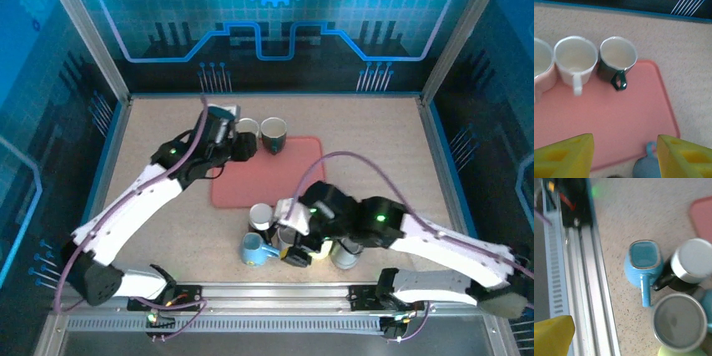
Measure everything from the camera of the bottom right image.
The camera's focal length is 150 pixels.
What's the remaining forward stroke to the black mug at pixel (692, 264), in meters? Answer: It's 0.137 m.
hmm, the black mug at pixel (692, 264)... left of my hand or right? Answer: Right, judging by the image.
